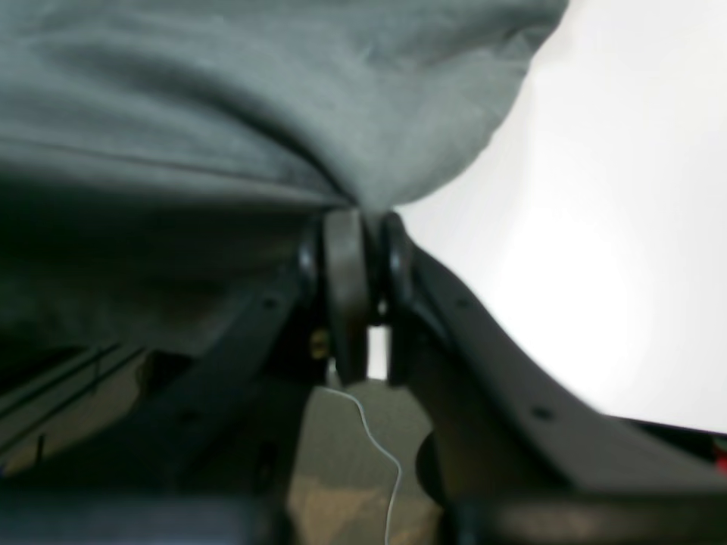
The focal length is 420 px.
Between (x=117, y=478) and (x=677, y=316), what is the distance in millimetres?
227

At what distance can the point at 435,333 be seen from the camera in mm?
79

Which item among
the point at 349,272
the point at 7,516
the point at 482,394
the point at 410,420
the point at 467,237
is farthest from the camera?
the point at 410,420

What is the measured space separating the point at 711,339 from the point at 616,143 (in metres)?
0.11

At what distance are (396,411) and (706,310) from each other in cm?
83.5

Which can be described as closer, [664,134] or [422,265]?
[422,265]

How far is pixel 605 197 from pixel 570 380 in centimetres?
8.3

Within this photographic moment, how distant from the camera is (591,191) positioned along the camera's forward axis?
178 mm

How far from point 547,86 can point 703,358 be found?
149 mm

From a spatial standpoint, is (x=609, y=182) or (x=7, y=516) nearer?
(x=7, y=516)

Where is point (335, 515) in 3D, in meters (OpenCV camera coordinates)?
(-0.066, 0.563, 0.961)

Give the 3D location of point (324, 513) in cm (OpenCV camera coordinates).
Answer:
(-9.0, 55.7, 95.7)

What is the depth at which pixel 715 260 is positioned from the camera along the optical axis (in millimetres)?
191

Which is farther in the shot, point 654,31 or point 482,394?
point 654,31

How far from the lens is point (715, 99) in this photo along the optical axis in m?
0.18

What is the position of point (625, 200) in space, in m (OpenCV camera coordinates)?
(0.116, -0.032, 0.181)

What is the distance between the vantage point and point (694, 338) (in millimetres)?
194

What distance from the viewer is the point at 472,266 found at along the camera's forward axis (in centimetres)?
17.3

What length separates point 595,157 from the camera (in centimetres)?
17.6

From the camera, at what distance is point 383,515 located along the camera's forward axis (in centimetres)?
97.8

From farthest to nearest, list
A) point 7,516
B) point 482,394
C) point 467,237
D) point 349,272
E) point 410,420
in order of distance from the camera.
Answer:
point 410,420, point 467,237, point 349,272, point 482,394, point 7,516

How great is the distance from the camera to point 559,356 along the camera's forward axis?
184 millimetres

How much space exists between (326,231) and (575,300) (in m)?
0.13
